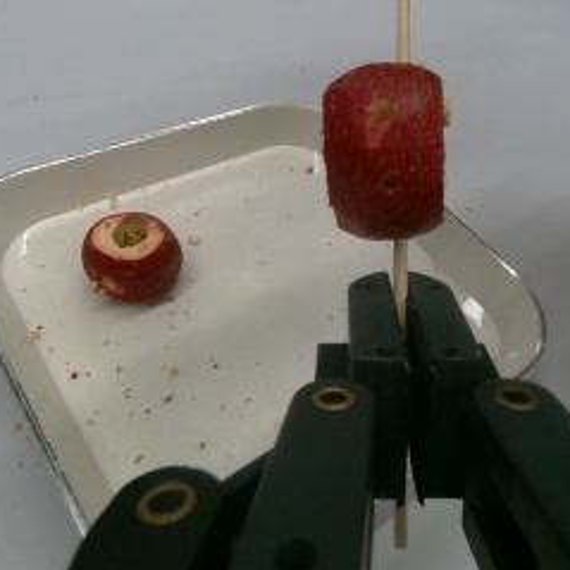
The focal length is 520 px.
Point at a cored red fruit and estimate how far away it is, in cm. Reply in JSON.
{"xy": [132, 253], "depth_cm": 15.5}
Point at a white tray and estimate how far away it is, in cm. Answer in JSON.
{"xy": [156, 385], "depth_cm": 15.0}
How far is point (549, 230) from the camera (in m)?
0.233
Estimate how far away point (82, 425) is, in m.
0.140
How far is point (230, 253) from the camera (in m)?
0.185
